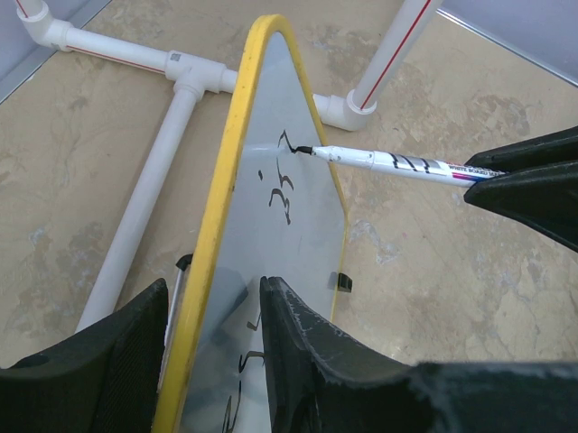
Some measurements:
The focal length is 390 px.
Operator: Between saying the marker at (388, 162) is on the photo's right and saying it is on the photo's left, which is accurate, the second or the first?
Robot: The first
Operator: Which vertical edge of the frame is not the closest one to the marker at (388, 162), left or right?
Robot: Left
